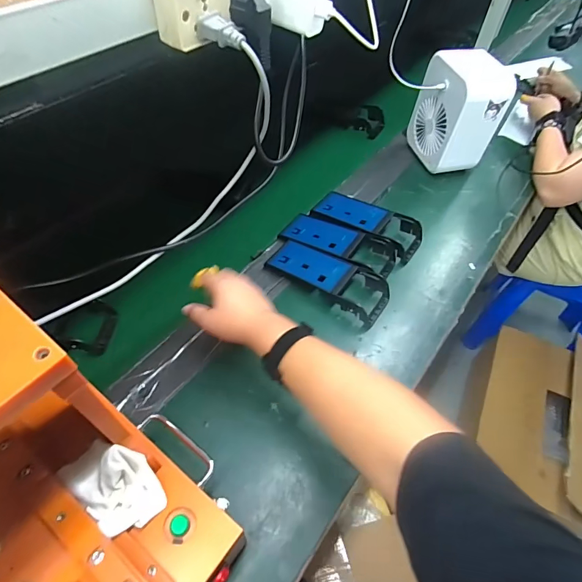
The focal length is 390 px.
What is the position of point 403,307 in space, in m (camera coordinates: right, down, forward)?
(0.194, 0.028, 0.674)

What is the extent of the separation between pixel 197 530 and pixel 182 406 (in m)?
0.198

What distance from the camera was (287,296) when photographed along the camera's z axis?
66.2cm

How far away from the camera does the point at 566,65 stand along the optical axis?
4.357 ft

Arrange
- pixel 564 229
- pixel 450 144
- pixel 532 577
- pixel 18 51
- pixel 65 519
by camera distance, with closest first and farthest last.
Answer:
1. pixel 532 577
2. pixel 18 51
3. pixel 65 519
4. pixel 450 144
5. pixel 564 229

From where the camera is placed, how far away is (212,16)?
34.1 centimetres

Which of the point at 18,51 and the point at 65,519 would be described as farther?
the point at 65,519

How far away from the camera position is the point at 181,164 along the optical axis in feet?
3.075

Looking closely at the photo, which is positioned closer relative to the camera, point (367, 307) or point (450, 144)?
point (367, 307)

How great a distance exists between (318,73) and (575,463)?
132.7cm

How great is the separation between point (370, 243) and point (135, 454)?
526 millimetres

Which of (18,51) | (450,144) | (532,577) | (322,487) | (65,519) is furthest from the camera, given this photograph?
(450,144)

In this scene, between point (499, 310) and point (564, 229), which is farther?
point (499, 310)

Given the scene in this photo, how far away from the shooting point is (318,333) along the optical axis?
629 millimetres

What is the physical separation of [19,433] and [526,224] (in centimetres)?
120.2

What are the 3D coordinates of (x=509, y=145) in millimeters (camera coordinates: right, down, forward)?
(571, -380, 1024)

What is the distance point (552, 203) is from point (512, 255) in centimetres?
25.4

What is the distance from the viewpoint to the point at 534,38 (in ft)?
5.115

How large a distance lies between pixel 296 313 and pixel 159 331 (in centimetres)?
21.9

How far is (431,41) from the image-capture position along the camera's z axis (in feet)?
5.240

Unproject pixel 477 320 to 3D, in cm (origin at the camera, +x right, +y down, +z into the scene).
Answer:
(67.7, 10.7, 141.9)

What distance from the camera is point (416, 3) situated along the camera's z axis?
60.46 inches

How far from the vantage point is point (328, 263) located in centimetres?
67.6
